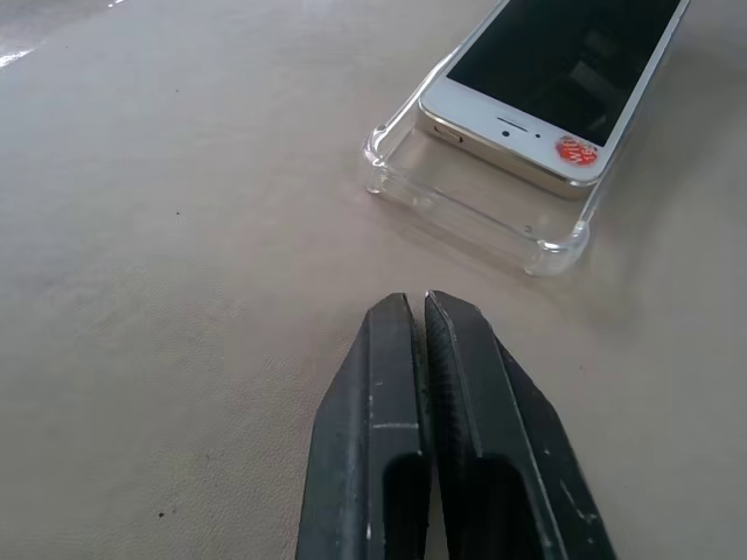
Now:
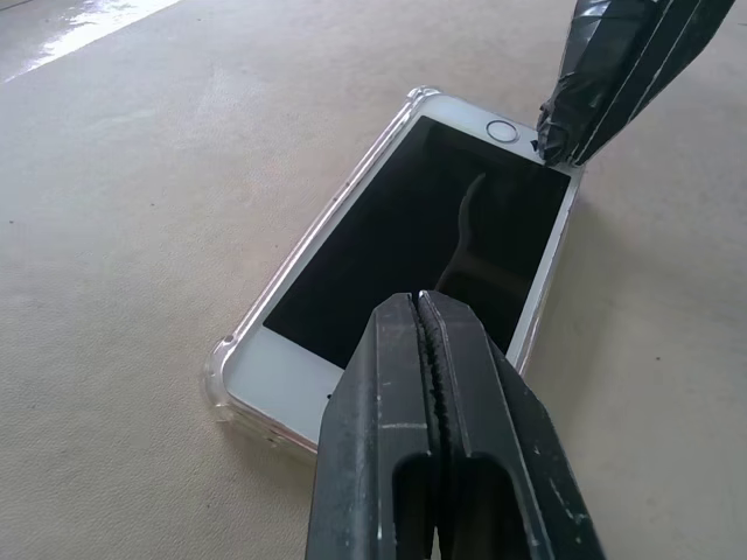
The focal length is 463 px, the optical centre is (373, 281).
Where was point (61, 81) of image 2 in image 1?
out of view
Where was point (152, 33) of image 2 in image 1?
out of view
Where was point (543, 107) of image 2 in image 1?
out of view
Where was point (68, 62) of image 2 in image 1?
out of view
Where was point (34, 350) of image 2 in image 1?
[180, 182]
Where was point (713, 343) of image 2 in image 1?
out of view
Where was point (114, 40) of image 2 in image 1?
out of view
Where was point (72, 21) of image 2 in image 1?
out of view
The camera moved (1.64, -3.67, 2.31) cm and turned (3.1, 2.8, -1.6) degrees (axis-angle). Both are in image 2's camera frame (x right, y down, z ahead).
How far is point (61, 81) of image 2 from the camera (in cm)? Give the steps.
Same point in image 1: out of view, so can't triangulate
Depth: about 15.3 cm
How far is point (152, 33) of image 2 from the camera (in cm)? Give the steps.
Same point in image 1: out of view, so can't triangulate
Depth: about 17.8 cm
